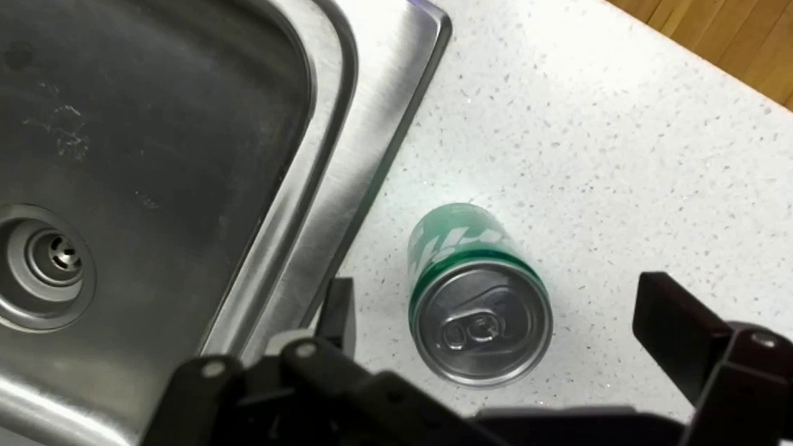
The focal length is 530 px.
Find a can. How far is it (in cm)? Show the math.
Location: (479, 306)
Edge pixels: (411, 296), (547, 294)
Size in the image = √((547 − 411)² + (296 − 294)²) = 136 px
Real size ≈ 5.5 cm
Distance from the camera = focal length × real size ÷ size in the image = 530 × 5.5 ÷ 136 = 21.4 cm
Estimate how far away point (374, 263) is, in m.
0.323
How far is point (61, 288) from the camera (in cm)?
46.7
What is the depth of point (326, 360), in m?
0.112
